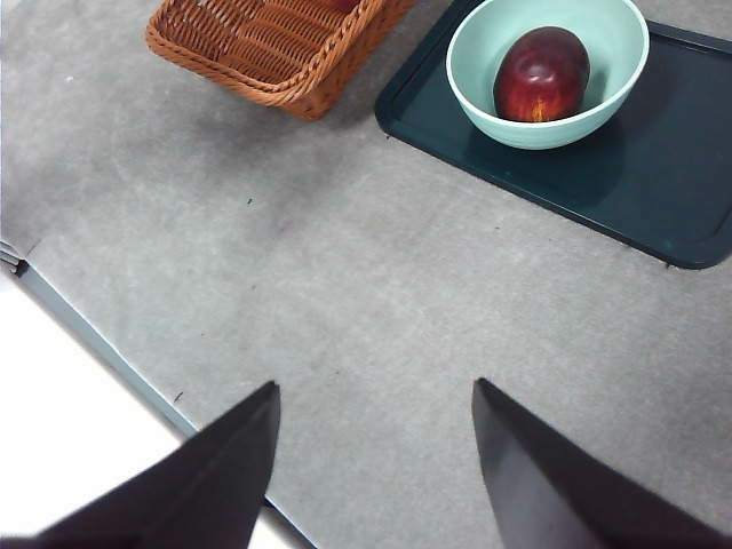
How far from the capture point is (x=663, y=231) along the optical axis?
31.2 centimetres

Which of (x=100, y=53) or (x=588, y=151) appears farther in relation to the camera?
(x=100, y=53)

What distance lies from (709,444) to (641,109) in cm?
21.6

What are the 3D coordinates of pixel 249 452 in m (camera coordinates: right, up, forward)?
(-0.024, -0.034, 0.099)

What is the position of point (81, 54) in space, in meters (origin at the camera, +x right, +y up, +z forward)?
(-0.320, 0.239, 0.565)

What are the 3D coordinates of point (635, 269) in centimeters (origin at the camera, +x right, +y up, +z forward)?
(15.7, 0.2, 31.3)

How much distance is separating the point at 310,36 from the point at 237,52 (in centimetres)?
7.3

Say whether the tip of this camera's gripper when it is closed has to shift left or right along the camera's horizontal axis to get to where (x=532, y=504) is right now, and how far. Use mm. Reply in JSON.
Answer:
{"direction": "right", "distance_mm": 25}

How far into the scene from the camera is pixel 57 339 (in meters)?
0.415

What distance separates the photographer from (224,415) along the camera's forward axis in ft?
0.338

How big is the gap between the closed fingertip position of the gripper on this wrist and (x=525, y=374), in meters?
0.205

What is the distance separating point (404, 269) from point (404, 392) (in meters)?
0.084

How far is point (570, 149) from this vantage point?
35.4 cm

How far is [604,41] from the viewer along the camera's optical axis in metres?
0.339

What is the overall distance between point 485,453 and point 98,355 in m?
0.374

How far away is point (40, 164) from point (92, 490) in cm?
32.9

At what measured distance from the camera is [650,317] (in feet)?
0.983

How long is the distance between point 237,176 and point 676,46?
343 millimetres

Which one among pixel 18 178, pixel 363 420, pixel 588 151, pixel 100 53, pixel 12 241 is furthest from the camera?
pixel 100 53

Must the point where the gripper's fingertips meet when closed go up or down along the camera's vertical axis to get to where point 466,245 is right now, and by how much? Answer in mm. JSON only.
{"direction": "up", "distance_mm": 48}

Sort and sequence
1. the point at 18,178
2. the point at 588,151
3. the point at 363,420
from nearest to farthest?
the point at 363,420 < the point at 588,151 < the point at 18,178

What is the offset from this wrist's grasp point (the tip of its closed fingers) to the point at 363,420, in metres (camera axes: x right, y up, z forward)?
(-0.009, -0.062, 0.199)

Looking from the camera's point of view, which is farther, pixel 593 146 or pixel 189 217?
pixel 189 217

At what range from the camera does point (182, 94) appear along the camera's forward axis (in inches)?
19.36

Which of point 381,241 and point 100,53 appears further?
point 100,53

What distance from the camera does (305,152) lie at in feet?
1.383

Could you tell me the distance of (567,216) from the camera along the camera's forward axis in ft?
1.103
